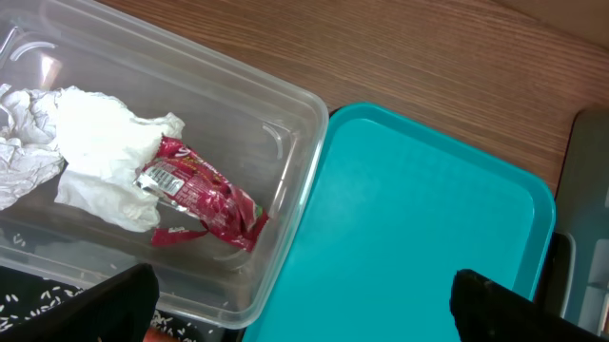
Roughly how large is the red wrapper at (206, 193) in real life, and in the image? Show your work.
Actual size: about 12.0 cm
Endpoints: (154, 159), (260, 229)
Apparent size = sqrt((260 - 154)^2 + (229 - 159)^2) = 127 px
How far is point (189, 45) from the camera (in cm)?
22.4
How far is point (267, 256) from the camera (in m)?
0.317
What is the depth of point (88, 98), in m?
0.267
